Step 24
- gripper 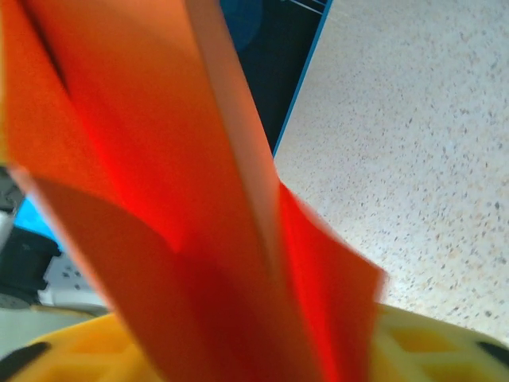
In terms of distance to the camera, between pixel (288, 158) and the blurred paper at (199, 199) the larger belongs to pixel (288, 158).
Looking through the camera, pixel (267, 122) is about 76.5 cm away.
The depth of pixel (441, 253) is 25.1 cm.
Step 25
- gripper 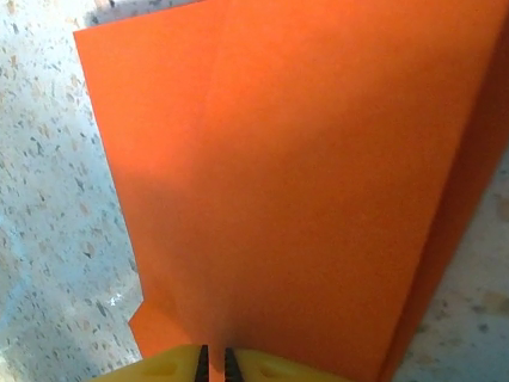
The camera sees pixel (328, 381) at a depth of 7.3 cm.
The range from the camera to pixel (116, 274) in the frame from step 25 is 11.1 cm.
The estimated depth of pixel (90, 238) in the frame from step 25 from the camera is 11.3 cm.
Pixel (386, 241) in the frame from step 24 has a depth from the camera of 31.5 cm.
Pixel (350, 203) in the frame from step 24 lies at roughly 39.2 cm from the camera.
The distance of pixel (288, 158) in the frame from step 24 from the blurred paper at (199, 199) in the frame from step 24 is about 59.0 cm.
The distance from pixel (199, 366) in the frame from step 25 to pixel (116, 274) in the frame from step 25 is 4.1 cm.
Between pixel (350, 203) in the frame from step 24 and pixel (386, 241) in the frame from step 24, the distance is 8.6 cm.
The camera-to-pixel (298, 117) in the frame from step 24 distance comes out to 65.2 cm.
